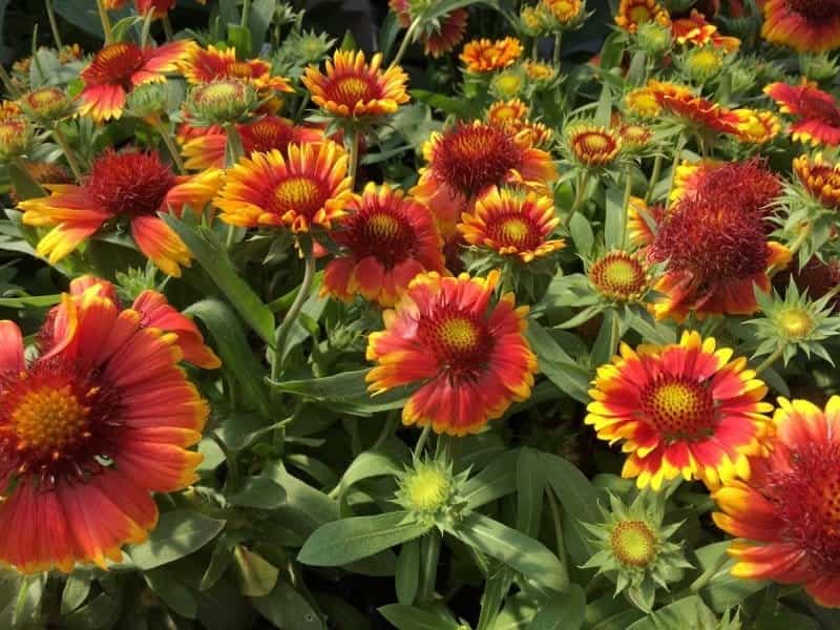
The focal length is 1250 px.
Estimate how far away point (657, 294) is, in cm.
45.5
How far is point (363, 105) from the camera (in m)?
0.502
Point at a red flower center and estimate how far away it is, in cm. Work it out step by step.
Position in the image: (129, 183)
Edges: (86, 182), (174, 184)
Size in the image = sqrt((174 - 86)^2 + (184 - 182)^2) = 88 px
Real size ≈ 3.4 cm
Depth = focal length * real size / size in the image = 1250 * 3.4 / 88 = 48.3 cm
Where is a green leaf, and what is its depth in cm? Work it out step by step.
Position in the image: (358, 538)
Edges: (297, 555), (429, 525)
Size in the image = sqrt((429 - 297)^2 + (555 - 525)^2) = 135 px
Real size ≈ 4.8 cm
Depth = focal length * real size / size in the image = 1250 * 4.8 / 135 = 44.4 cm
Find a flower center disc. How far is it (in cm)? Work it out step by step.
Position in the image: (48, 419)
Edges: (13, 426), (87, 411)
Size in the image = sqrt((87 - 13)^2 + (426 - 411)^2) = 76 px
Real size ≈ 2.4 cm
Depth = focal length * real size / size in the image = 1250 * 2.4 / 76 = 39.5 cm
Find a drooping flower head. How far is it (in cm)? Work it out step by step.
Position in the image: (122, 202)
Edges: (23, 218), (214, 193)
Size in the image = sqrt((214 - 23)^2 + (218 - 193)^2) = 193 px
Real size ≈ 7.4 cm
Depth = focal length * real size / size in the image = 1250 * 7.4 / 193 = 47.9 cm
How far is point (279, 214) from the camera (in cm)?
43.8
